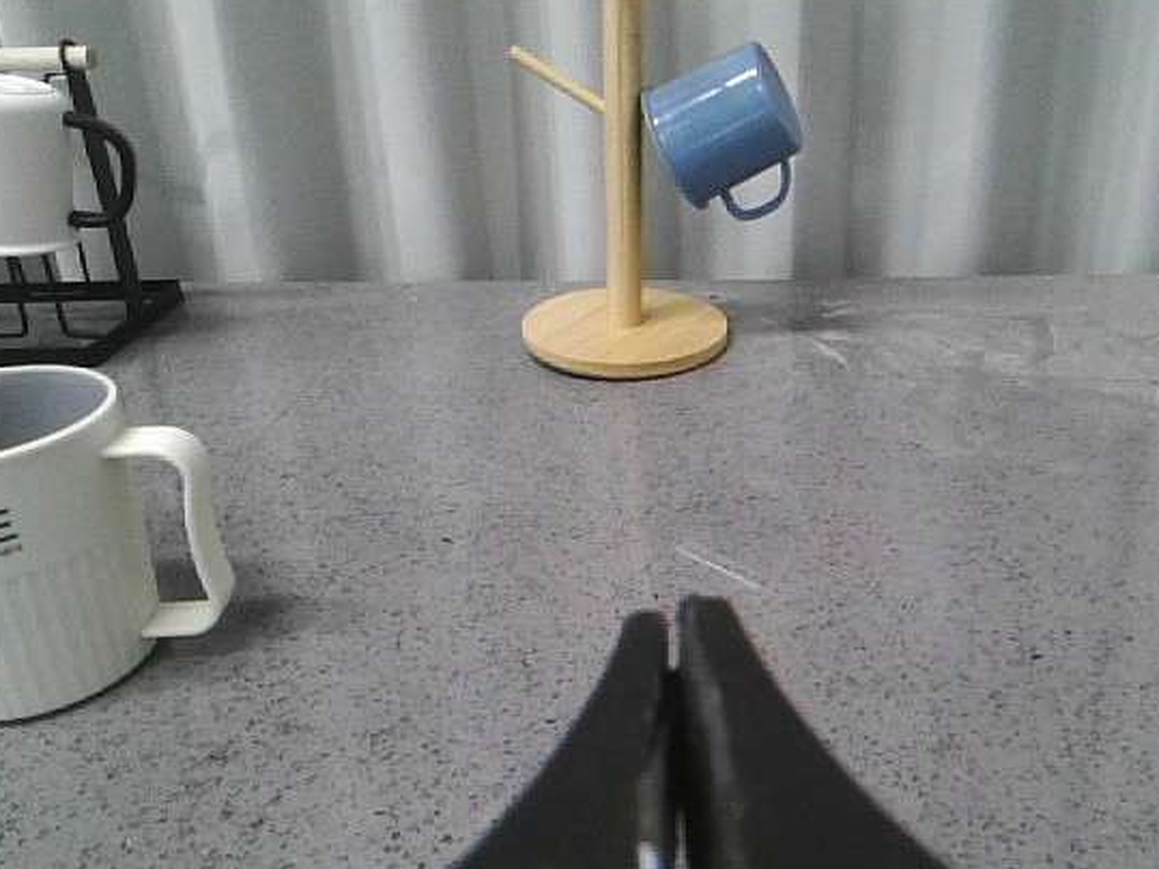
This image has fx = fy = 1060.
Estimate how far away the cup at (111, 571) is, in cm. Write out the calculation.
Real size ≈ 10.3 cm
Edges: (111, 379), (111, 687)
Size in the image = 687 − 379 = 308 px
Depth = focal length × real size ÷ size in the image = 1060 × 10.3 ÷ 308 = 35.4 cm
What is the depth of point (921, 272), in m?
0.79
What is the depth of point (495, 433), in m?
0.54
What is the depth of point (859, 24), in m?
0.73
